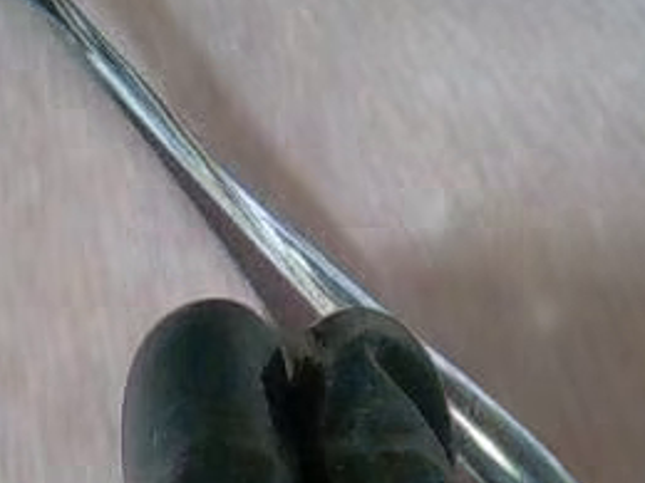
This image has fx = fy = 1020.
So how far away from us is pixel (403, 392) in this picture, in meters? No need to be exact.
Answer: 0.09 m.
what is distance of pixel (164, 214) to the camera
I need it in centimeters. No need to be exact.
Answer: 13 cm.
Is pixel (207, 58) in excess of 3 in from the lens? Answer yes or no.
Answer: Yes.
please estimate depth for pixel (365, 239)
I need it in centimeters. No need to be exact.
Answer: 13 cm.
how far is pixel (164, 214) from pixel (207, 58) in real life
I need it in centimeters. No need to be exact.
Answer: 3 cm.
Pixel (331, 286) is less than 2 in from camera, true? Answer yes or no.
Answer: No.
